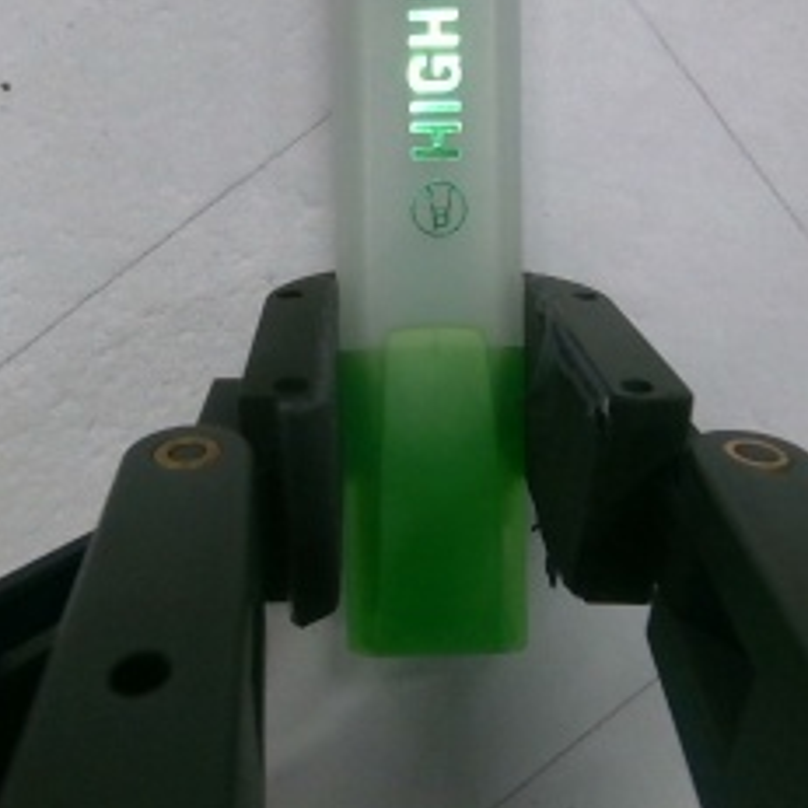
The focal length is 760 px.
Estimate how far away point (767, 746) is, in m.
0.061
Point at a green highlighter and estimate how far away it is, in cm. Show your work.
Location: (424, 43)
Edges: (342, 325), (520, 321)
Apparent size = sqrt((520 - 342)^2 + (325 - 321)^2) = 178 px
Actual size: about 2.2 cm
Depth = focal length * actual size / apparent size = 760 * 2.2 / 178 = 9.4 cm
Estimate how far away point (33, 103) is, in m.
0.106
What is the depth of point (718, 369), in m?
0.109
